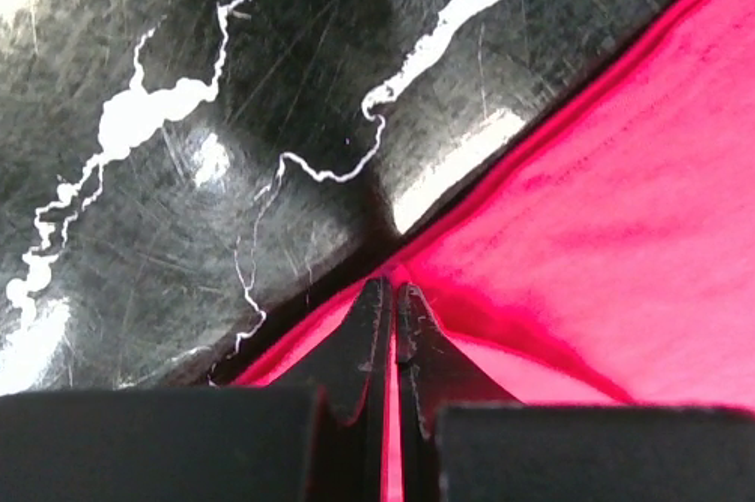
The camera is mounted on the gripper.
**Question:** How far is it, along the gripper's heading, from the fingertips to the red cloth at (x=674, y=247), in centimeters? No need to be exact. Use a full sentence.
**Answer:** The fingertips would draw level with the red cloth at (x=674, y=247) after a forward move of 3 centimeters.

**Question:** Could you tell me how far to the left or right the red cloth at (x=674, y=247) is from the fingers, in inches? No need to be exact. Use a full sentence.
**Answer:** The side-to-side move that centers the gripper on the red cloth at (x=674, y=247) is 3 inches to the right.

